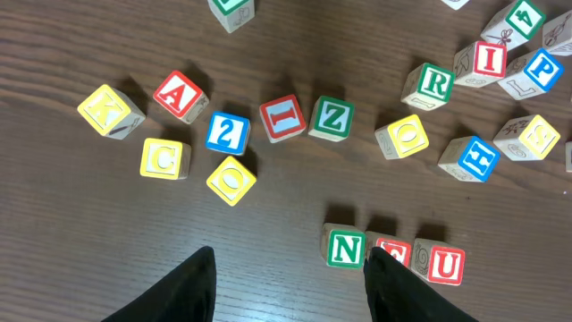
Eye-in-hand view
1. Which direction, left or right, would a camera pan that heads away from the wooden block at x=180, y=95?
right
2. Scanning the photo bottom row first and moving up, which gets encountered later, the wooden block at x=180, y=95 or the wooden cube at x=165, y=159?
the wooden block
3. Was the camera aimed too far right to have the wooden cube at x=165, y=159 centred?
yes
